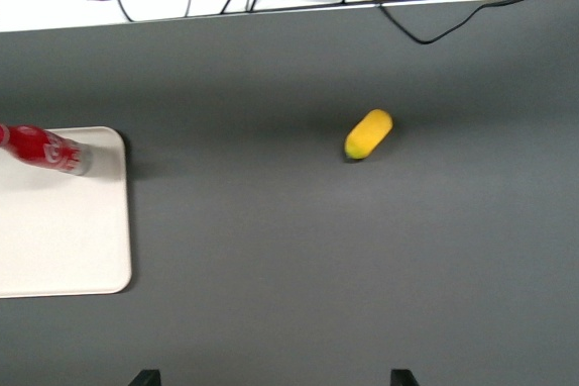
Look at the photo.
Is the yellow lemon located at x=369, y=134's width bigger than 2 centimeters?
Yes.
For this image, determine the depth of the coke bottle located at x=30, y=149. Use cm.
49.1 centimeters.
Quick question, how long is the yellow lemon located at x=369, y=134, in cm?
8.9 centimeters.
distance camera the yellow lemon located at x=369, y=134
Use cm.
57.4 centimeters.
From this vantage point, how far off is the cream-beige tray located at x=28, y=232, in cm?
62.9 centimeters.
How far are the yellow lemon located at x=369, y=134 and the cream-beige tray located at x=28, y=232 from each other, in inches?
22.3 inches.
